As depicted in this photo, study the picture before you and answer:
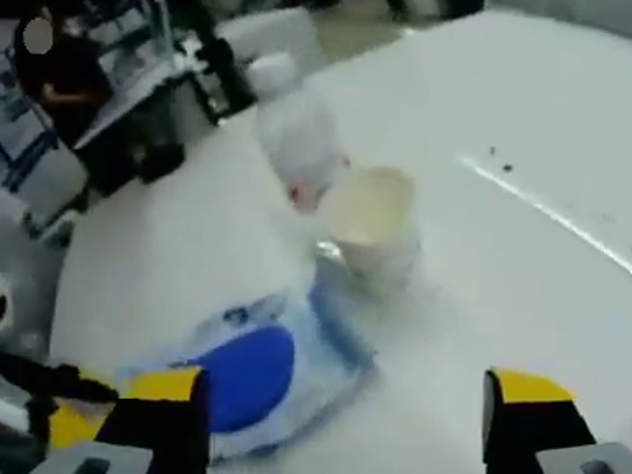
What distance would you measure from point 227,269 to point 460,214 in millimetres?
234

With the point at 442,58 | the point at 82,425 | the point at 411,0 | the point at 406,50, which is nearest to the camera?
the point at 82,425

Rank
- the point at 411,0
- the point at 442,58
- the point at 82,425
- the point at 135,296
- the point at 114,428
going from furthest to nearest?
the point at 411,0 → the point at 442,58 → the point at 135,296 → the point at 82,425 → the point at 114,428

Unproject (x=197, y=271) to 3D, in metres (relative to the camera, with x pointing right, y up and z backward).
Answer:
(-0.129, -0.038, -0.364)

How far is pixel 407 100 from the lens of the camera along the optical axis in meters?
0.475

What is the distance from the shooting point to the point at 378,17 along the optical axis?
3970 mm

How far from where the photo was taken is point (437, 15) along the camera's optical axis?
3270mm

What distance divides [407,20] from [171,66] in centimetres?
408.9

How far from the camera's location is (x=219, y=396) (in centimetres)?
23.5

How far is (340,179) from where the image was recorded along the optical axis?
0.822 ft

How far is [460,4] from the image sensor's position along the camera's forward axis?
2.591m

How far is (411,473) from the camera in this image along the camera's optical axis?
167 millimetres

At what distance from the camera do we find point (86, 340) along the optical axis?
34.8 cm

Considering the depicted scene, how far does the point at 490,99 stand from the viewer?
410 mm

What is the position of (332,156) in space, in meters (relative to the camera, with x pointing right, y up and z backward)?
(0.012, 0.057, -0.243)

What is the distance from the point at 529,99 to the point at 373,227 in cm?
35.4

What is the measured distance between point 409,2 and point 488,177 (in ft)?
14.429

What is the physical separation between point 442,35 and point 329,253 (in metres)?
0.647

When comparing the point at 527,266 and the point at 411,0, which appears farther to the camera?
the point at 411,0

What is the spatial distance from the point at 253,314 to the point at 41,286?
1.465 ft

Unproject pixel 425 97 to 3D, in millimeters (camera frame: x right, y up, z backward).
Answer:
(161, 206, -467)

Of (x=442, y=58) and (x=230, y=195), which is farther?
(x=442, y=58)

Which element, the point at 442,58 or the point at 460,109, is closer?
the point at 460,109
